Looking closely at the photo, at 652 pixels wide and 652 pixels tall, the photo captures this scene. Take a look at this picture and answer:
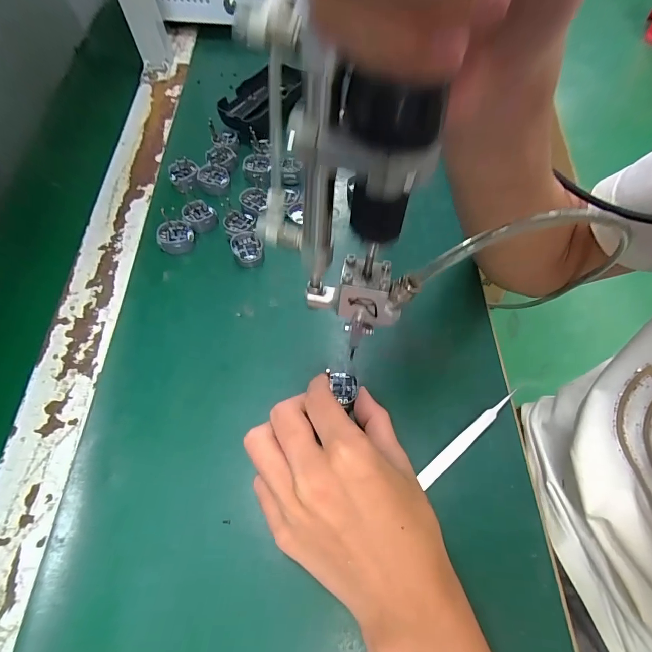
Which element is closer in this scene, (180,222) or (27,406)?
(27,406)

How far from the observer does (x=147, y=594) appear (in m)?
0.210

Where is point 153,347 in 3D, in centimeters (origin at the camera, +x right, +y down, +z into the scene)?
(-12.8, 2.0, 29.6)

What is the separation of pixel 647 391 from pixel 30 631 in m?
0.417

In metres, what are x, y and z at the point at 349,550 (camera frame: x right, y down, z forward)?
(0.012, 0.109, 0.169)

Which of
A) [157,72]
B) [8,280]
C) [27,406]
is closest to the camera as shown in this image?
[27,406]

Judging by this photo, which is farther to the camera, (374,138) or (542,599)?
(542,599)

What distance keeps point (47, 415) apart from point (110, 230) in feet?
0.572

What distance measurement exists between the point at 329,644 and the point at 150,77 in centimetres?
59.7

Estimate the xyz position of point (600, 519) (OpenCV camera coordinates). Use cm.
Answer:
(23.7, 16.7, 28.5)

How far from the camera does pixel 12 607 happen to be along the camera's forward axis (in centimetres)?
20.6

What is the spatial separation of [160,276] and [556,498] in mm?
417

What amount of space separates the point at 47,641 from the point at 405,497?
198mm

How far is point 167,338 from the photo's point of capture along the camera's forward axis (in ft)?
0.985

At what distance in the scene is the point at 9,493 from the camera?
241 millimetres

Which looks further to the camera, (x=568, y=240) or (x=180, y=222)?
(x=180, y=222)

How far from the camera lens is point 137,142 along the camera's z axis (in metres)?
0.441

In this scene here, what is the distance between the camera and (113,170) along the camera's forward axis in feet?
1.368

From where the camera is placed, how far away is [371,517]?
166mm

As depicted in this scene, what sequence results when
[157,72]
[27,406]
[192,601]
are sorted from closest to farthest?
[192,601]
[27,406]
[157,72]

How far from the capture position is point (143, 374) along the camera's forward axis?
28.3 cm

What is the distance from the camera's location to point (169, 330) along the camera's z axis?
30.4cm

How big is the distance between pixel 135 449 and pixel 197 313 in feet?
0.363
